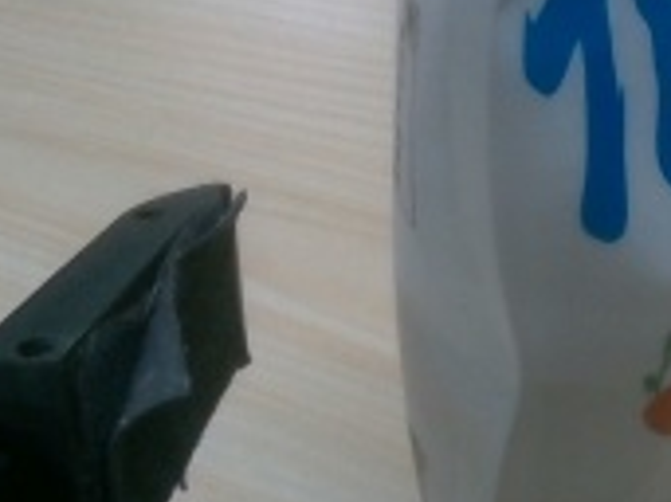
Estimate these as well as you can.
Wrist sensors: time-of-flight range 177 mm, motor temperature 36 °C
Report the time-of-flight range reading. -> 177 mm
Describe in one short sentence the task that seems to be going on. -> The gripper seems to be approaching a white package, perhaps to grasp it.
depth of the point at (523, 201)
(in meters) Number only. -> 0.087
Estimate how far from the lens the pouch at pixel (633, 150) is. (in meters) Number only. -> 0.082
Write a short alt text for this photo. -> Dark gripper finger beside a white package
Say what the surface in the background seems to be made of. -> Light-coloured wood or wood-effect laminate
